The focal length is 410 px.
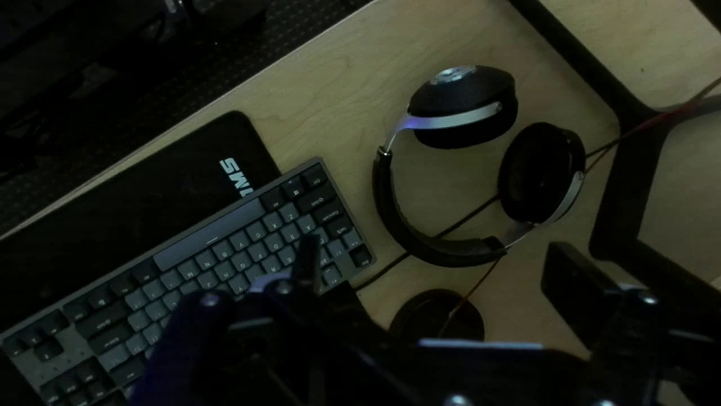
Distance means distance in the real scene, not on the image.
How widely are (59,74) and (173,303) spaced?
0.254 meters

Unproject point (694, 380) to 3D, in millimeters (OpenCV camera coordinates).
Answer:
(92, 48, 114)

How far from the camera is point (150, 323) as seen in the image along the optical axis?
1.367 ft

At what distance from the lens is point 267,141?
433 mm

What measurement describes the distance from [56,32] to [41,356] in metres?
0.313

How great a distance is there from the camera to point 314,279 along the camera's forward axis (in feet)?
0.413

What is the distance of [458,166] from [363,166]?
114 millimetres

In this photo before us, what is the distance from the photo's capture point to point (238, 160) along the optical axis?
1.407 ft

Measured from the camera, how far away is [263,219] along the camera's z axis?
0.420 metres

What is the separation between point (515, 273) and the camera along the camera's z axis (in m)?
0.532

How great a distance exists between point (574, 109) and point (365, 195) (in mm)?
274

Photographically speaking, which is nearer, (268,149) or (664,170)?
(268,149)

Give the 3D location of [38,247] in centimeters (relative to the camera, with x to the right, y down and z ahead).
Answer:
(-31.7, 4.1, 40.7)

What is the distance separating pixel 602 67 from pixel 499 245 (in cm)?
23.0

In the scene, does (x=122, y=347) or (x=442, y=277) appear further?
(x=442, y=277)

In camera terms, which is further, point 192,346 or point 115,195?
point 115,195

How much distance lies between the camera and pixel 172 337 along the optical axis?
92 mm

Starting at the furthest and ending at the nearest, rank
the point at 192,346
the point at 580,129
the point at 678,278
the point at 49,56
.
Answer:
1. the point at 580,129
2. the point at 678,278
3. the point at 49,56
4. the point at 192,346

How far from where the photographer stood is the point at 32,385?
0.407m

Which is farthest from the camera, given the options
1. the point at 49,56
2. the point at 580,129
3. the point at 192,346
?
the point at 580,129

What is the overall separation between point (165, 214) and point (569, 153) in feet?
1.321

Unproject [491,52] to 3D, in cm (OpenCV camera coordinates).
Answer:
(14.7, -17.2, 46.6)

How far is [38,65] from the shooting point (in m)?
0.404
